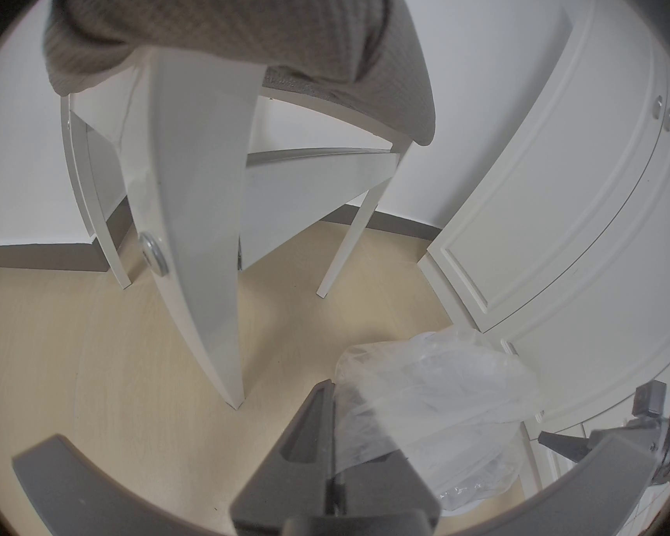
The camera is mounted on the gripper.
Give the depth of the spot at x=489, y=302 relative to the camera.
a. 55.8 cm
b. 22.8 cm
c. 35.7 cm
a. 55.8 cm
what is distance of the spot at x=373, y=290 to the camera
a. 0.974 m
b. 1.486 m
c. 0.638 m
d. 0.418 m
c. 0.638 m
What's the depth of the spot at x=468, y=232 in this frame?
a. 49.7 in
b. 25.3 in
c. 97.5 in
b. 25.3 in
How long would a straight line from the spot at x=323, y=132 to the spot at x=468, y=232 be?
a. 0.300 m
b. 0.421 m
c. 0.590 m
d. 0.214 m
c. 0.590 m
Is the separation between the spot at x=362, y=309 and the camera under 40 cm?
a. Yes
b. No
b. No
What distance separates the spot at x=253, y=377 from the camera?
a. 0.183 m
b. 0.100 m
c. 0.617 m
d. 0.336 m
d. 0.336 m
